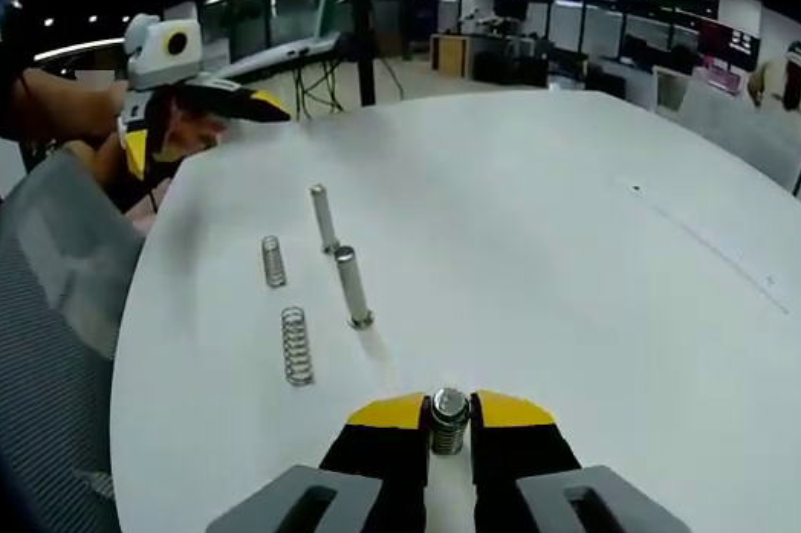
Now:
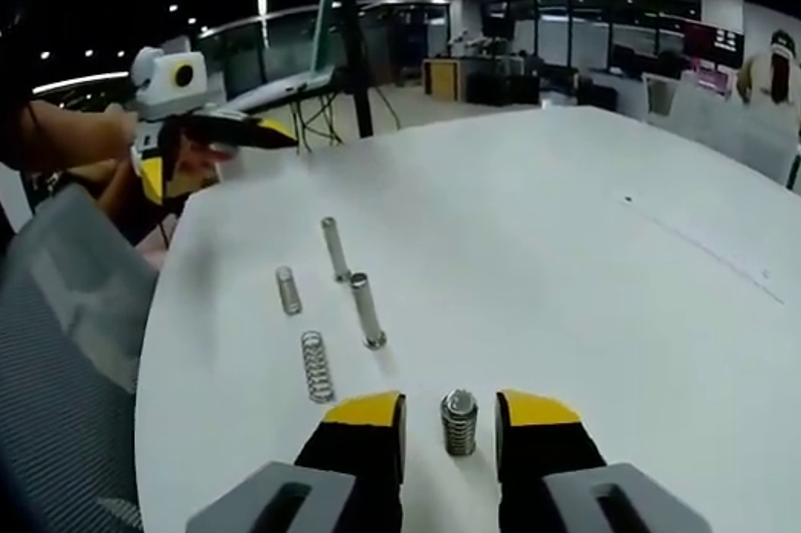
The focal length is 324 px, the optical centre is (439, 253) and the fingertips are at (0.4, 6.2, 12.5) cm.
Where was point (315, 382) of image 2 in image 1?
[293, 363]
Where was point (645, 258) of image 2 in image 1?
[650, 253]
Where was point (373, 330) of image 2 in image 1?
[360, 309]
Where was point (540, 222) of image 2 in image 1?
[543, 204]
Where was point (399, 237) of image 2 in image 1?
[394, 209]
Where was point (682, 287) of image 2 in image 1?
[687, 287]
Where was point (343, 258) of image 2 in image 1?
[332, 229]
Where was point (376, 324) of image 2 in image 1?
[363, 302]
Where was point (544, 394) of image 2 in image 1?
[519, 395]
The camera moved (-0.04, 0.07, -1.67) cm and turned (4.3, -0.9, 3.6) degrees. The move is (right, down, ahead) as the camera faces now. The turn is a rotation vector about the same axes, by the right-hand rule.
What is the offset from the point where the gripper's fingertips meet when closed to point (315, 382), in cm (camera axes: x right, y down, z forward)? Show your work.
Same point in image 1: (293, 363)
Lens distortion: too large to triangulate
Estimated depth ~ 19.0 cm
Right of the camera ~ -8.2 cm
Down from the camera ~ 8.5 cm
From the fingertips = (right, down, depth) - fingertips = (-8.2, 8.5, 19.0) - (0.4, 6.2, 12.5) = (-8.6, 2.3, 6.5) cm
Would closing now pinch that exact spot? no
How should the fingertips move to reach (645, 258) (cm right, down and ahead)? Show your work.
Same point in image 1: (650, 253)
Lens distortion: noticeable, but triangulation still works here
With the camera's turn undone = (650, 253) rotated by (-4.3, 0.9, -3.6) degrees = (658, 264)
Shift in x = 658 - 645 = 13 px
Pixels from centre = 658 - 439 = 219 px
Depth = (focal length * move right - pixels from centre * move ahead) / shift = (324 * (-0.04) - 219 * (-1.67)) / 13 = (-12.96 - (-365.73)) / 13 = 352.77 / 13 = 27.1 cm
Right of the camera ~ 20.1 cm
Down from the camera ~ 0.5 cm
From the fingertips = (right, down, depth) - fingertips = (20.1, 0.5, 27.1) - (0.4, 6.2, 12.5) = (19.7, -5.7, 14.6) cm
Would closing now pinch that exact spot? no
